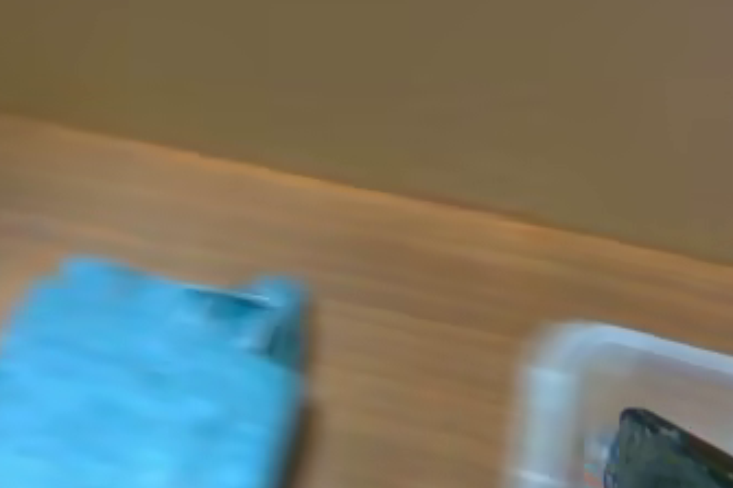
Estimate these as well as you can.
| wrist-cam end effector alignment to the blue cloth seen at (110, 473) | Left 81 millimeters / down 215 millimeters |
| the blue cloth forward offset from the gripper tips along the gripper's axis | 191 millimeters |
